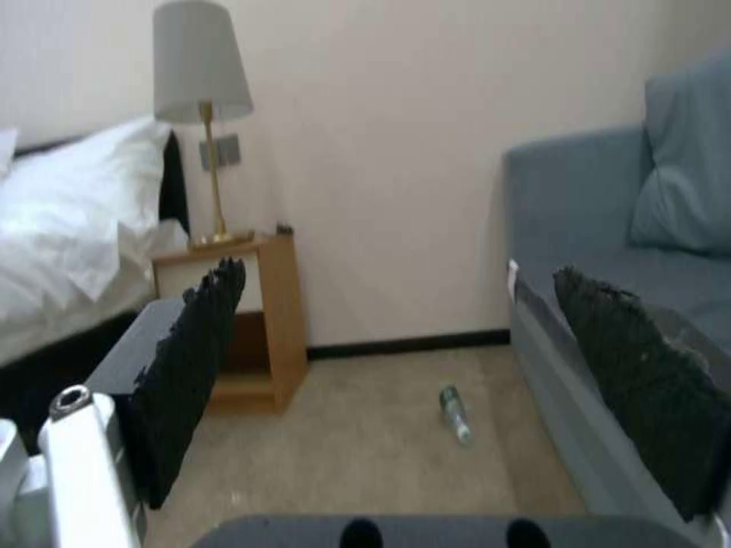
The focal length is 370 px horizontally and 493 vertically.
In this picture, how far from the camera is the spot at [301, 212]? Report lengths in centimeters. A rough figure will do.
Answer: 155
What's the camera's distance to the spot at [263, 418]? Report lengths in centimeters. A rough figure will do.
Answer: 123
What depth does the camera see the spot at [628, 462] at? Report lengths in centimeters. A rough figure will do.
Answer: 48
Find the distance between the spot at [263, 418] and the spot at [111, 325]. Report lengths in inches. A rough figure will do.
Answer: 20
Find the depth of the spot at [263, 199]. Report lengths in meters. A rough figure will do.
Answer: 1.57
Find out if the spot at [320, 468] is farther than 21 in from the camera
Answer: Yes
